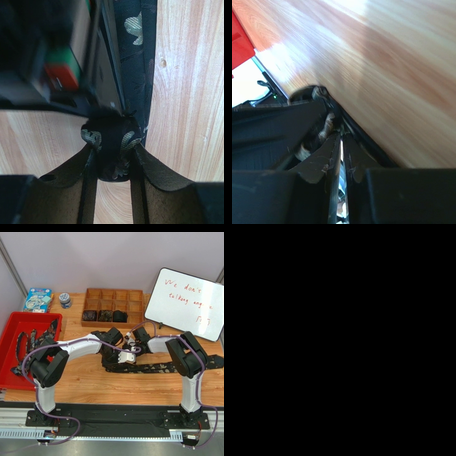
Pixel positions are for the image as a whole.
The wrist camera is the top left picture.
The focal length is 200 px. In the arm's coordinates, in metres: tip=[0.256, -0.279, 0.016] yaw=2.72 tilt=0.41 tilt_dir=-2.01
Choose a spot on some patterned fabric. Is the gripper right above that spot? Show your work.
Patterned fabric: at (112, 138)
Going straight down, the gripper lands at: (114, 139)
Gap right in the image ≈ -0.001 m
Gap up in the image ≈ 0.020 m
Image right, in the arm's axes = (cos(yaw), sin(yaw)) = (cos(2.72), sin(2.72)) = (-0.912, 0.409)
Image up, in the arm's axes = (-sin(yaw), cos(yaw)) = (-0.409, -0.912)
Move = gap right · image right + gap up · image up = -0.001 · (-0.912, 0.409) + 0.020 · (-0.409, -0.912) = (-0.007, -0.019) m
Goal = tip + move = (0.256, -0.279) + (-0.007, -0.019) = (0.249, -0.298) m
Distance to move = √((-0.007)² + (-0.019)²) = 0.02025 m
Lined up (within 0.02 m)? 0.02025 ≥ 0.02, so no
